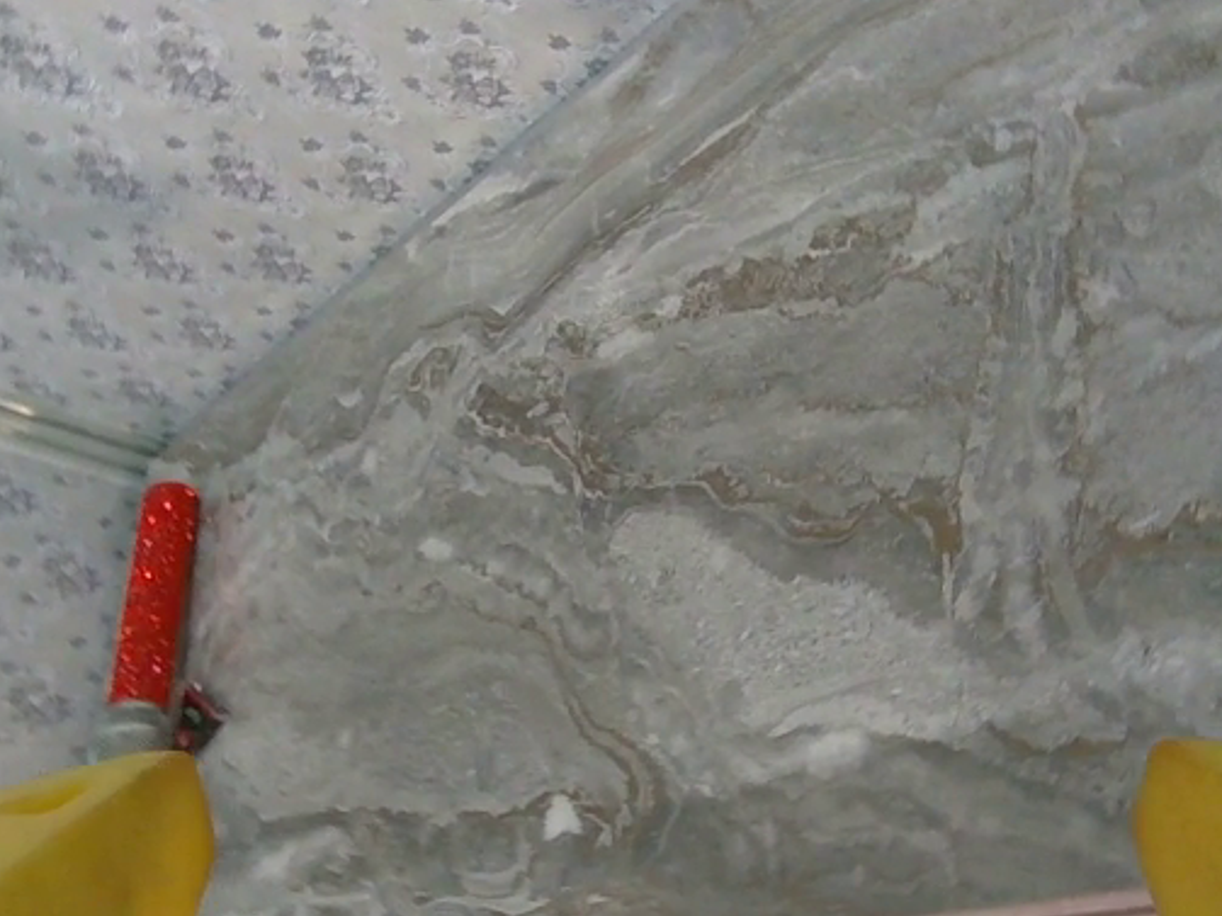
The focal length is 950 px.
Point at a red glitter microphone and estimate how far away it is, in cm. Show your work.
Pixel: (134, 725)
Edge pixels: (122, 617), (182, 629)
Size in the image = √((182 − 122)² + (629 − 617)²) = 61 px
True size ≈ 4.1 cm
Distance from the camera = focal length × true size ÷ size in the image = 950 × 4.1 ÷ 61 = 63.9 cm
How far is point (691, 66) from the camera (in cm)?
51.6
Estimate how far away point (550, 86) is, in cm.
61.8
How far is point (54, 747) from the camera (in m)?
0.771
